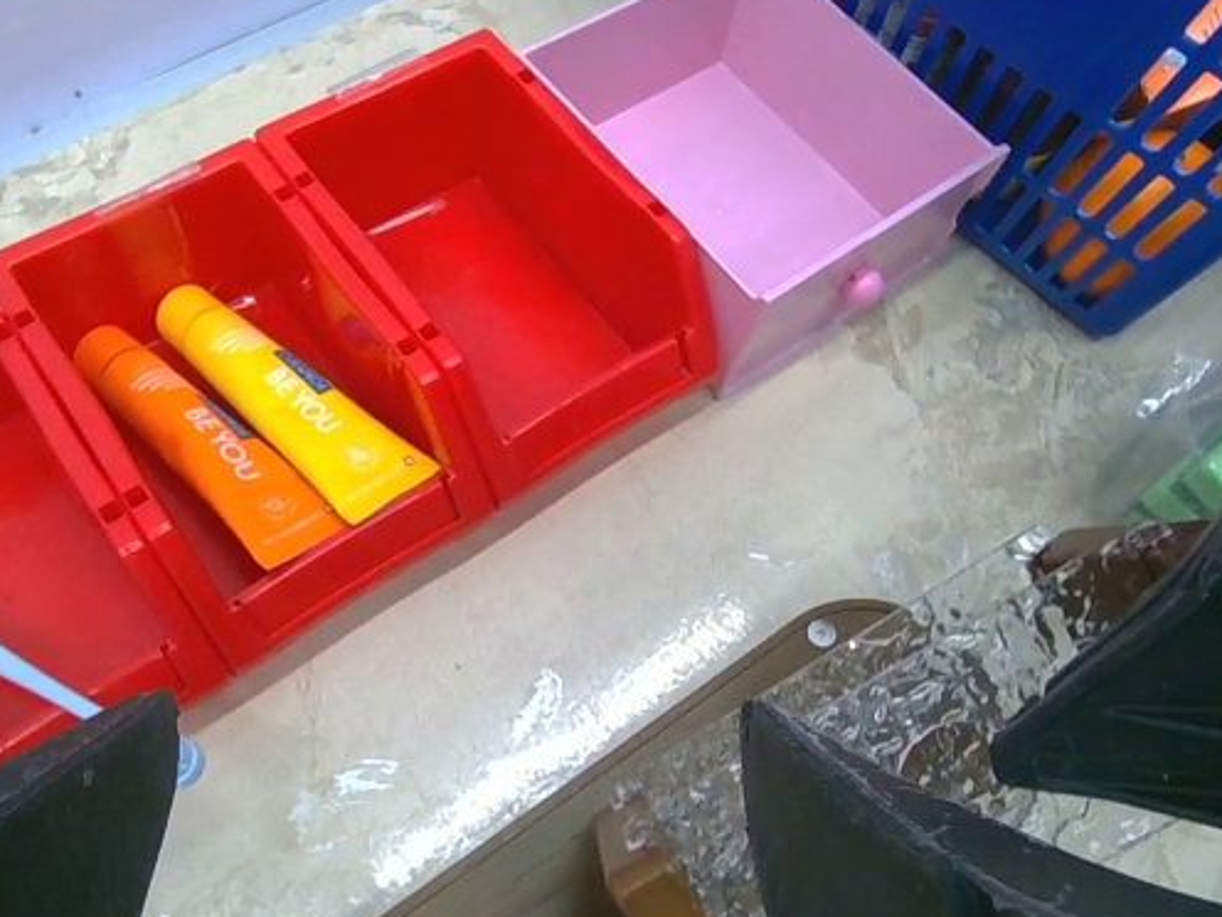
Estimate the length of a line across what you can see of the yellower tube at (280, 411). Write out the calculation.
Physical size ≈ 3.4 cm
Endpoints: (262, 436), (311, 371)
Size in the image = sqrt((311 - 262)^2 + (436 - 371)^2) = 81 px
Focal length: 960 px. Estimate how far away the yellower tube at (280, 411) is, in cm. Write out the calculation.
Depth = focal length * physical size / size in the image = 960 * 3.4 / 81 = 40.3 cm
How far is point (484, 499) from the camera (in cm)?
38.5
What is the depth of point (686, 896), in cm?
25.3
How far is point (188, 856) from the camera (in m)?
0.360
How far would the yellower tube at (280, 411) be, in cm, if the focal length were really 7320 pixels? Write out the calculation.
Depth = focal length * physical size / size in the image = 7320 * 3.4 / 81 = 307.3 cm
